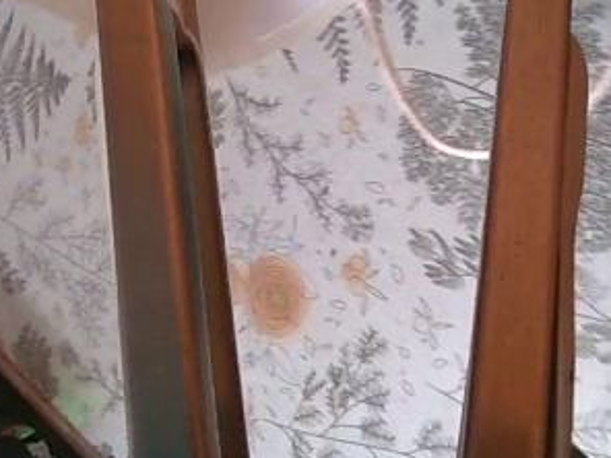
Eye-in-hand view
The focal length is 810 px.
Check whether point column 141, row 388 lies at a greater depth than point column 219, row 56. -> no
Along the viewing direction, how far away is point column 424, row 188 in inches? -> 13.2 inches
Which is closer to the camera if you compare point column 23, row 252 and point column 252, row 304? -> point column 252, row 304
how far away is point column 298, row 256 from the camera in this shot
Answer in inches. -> 15.1 inches
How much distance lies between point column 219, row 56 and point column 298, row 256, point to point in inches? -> 5.7 inches
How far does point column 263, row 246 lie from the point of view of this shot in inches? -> 15.7 inches
